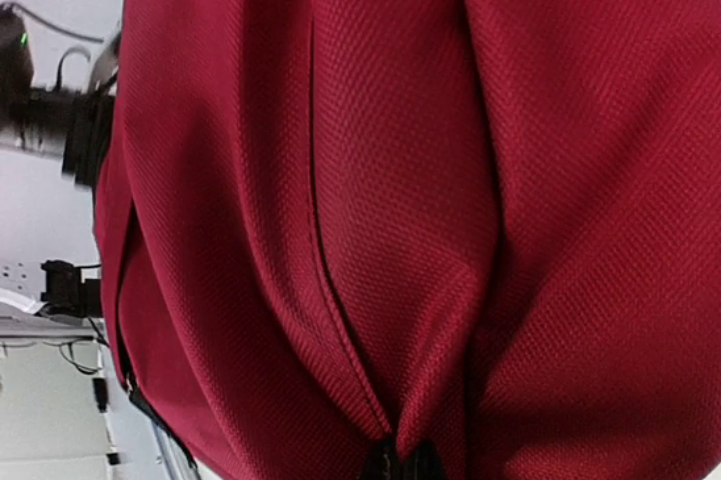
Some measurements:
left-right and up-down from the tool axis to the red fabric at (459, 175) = 0.7 cm to the right, then 5.7 cm up
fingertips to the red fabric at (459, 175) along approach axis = 2.4 cm
